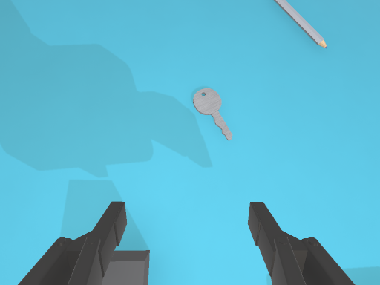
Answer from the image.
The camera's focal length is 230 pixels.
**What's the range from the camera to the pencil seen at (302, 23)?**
approximately 25.2 cm

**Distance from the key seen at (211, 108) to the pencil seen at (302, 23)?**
approximately 15.0 cm

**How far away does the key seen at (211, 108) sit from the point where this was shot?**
approximately 21.3 cm

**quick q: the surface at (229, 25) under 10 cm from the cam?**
nope

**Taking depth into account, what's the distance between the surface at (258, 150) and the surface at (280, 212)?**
approximately 5.6 cm

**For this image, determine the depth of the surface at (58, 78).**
approximately 21.1 cm

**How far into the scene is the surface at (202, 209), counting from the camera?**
approximately 18.8 cm

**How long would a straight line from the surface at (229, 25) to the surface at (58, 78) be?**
approximately 18.3 cm

